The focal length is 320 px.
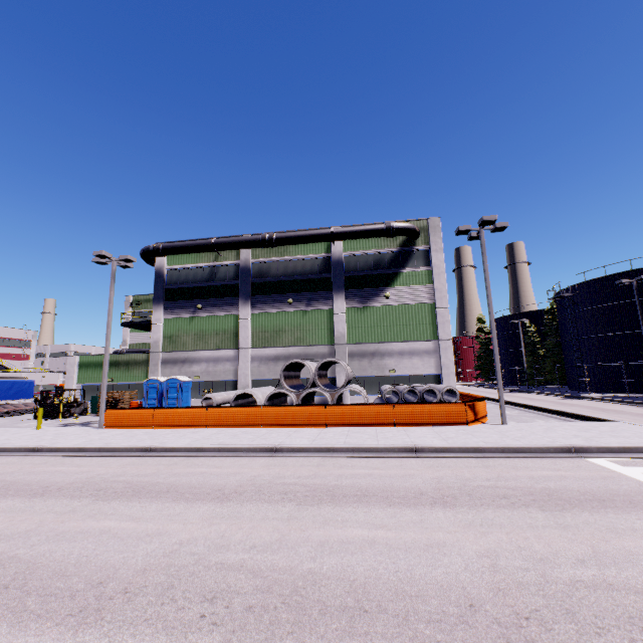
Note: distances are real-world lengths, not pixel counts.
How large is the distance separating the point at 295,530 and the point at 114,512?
4.18 meters

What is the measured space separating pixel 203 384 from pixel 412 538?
24.4 meters

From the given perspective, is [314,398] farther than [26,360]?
No

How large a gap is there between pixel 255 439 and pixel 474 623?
35.5 feet

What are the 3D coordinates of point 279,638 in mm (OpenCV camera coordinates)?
(-452, 3437, 3486)

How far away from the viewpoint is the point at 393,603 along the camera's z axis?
397 cm

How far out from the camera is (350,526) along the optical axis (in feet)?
19.7

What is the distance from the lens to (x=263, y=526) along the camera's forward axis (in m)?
6.10

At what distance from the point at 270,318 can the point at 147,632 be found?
77.8 feet

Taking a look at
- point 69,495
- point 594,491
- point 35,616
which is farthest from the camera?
point 69,495

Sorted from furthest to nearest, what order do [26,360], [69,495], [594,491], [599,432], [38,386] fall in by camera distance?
[26,360], [38,386], [599,432], [69,495], [594,491]

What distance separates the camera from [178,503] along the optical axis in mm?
7367

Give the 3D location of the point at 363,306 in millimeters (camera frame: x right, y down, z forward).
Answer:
(3374, -1179, 26016)

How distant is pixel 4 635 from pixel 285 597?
317cm

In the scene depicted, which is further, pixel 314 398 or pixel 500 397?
pixel 314 398

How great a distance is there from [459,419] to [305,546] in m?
11.9

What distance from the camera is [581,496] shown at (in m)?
7.07

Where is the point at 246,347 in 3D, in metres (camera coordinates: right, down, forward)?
(-6.19, 2.12, 26.61)

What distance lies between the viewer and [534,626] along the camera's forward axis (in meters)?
3.54

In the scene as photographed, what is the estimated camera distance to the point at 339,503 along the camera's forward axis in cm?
709

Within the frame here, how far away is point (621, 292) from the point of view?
32844 millimetres

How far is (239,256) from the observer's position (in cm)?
2825

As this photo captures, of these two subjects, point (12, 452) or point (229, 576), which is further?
point (12, 452)
